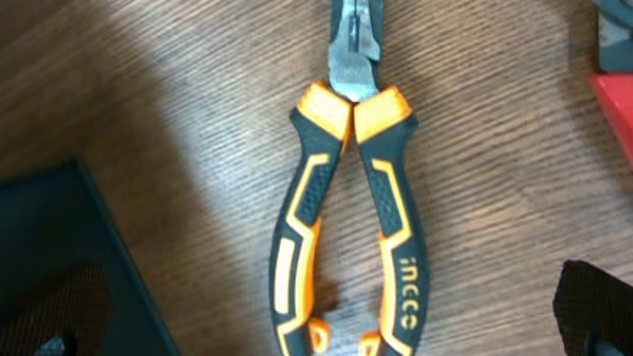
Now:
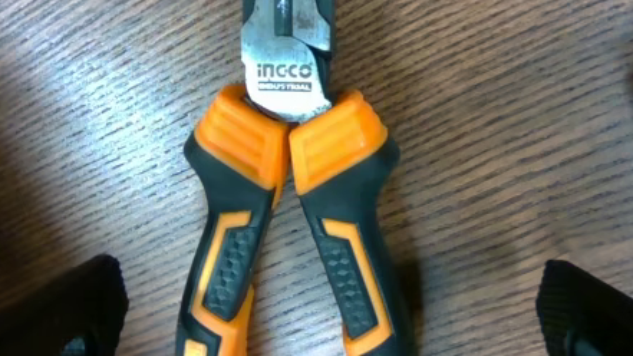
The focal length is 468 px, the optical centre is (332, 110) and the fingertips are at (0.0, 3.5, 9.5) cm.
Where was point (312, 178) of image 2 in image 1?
[367, 133]
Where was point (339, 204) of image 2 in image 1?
[382, 150]
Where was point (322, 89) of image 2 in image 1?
[374, 82]
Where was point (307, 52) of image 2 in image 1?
[366, 61]
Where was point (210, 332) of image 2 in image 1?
[297, 233]
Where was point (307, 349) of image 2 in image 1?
[354, 265]
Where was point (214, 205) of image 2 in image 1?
[306, 150]
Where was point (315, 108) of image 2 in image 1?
[369, 93]
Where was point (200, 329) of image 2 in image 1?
[291, 231]
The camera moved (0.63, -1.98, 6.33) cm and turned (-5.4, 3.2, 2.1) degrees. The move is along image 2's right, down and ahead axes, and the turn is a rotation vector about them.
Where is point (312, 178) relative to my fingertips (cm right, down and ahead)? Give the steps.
In image 1: (367, 133)
Lens distortion: small
Without the rotation = (367, 133) rotated by (5.4, -3.2, -2.1) degrees = (341, 88)
Shift in y = 88 - 178 = -90 px
Pixels from centre = 88 - 110 = -22 px
Depth = (focal length × move down - pixels from centre × move ahead) / shift = (468 × (-1.98) - (-22) × 6.33) / (-90) = (-926.64 - (-139.26)) / (-90) = -787.38 / (-90) = 8.7 cm
Right of the camera = (x - centre x) × depth / focal length = (312 - 332) × 8.7 / 468 = -0.4 cm
Down from the camera = (y - centre y) × depth / focal length = (178 - 110) × 8.7 / 468 = 1.3 cm
Offset = (right, down, depth) - fingertips = (-0.4, 1.3, 8.7) - (0.0, 3.5, 9.5) = (-0.4, -2.2, -0.8) cm
Would the fingertips close on that exact spot? no
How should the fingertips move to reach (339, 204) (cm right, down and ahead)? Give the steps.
In image 1: (382, 150)
Lens distortion: small
Without the rotation = (382, 150) rotated by (5.4, -3.2, -2.1) degrees = (356, 104)
Shift in y = 104 - 204 = -100 px
Pixels from centre = 104 - 110 = -6 px
Depth = (focal length × move down - pixels from centre × move ahead) / shift = (468 × (-1.98) - (-6) × 6.33) / (-100) = (-926.64 - (-37.98)) / (-100) = -888.66 / (-100) = 8.9 cm
Right of the camera = (x - centre x) × depth / focal length = (339 - 332) × 8.9 / 468 = 0.1 cm
Down from the camera = (y - centre y) × depth / focal length = (204 - 110) × 8.9 / 468 = 1.8 cm
Offset = (right, down, depth) - fingertips = (0.1, 1.8, 8.9) - (0.0, 3.5, 9.5) = (0.1, -1.7, -0.6) cm
Would the fingertips close on that exact spot? maybe
